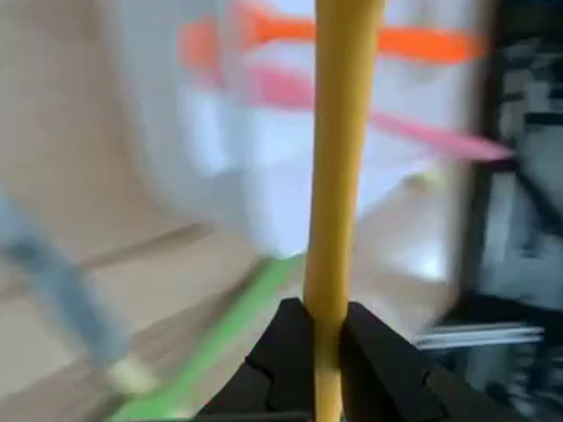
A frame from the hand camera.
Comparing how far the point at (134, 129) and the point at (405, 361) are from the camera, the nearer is the point at (405, 361).
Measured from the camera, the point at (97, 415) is 24.3 cm away.
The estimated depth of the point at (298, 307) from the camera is 9.9 cm.
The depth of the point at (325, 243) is 8.8 cm.
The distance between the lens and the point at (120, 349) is 24.9 cm.
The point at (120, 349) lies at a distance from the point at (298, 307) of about 18.0 cm.
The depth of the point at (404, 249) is 52.4 cm.
